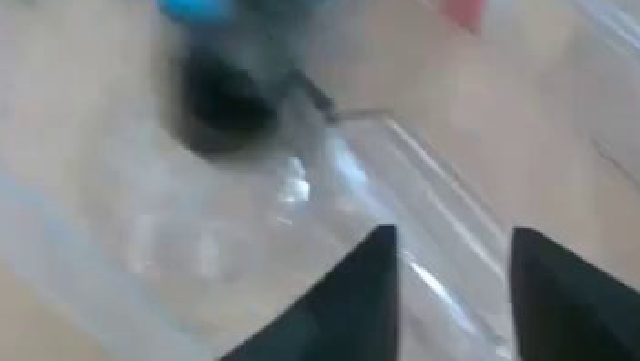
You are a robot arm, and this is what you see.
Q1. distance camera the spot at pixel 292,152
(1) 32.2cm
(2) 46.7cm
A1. (1) 32.2cm

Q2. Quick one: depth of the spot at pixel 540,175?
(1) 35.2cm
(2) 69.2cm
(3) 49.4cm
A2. (1) 35.2cm

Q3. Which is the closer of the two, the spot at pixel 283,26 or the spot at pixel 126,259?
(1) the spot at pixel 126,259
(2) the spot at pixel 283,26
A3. (1) the spot at pixel 126,259

